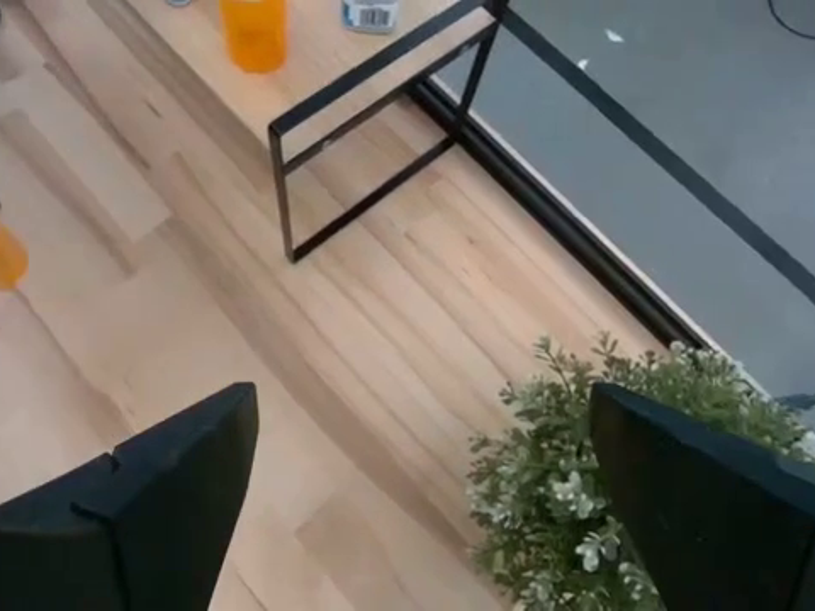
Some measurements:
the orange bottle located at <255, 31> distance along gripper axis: 26 centimeters
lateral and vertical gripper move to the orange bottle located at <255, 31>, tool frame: left: 8 centimeters, then up: 10 centimeters
